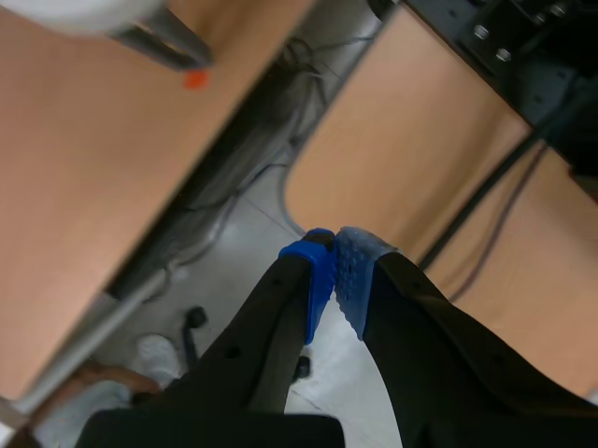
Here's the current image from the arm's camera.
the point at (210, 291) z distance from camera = 120.1 cm
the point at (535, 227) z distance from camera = 40.7 cm
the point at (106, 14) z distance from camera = 17.7 cm
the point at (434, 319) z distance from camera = 7.3 cm
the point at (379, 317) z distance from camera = 9.6 cm
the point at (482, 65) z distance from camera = 36.4 cm
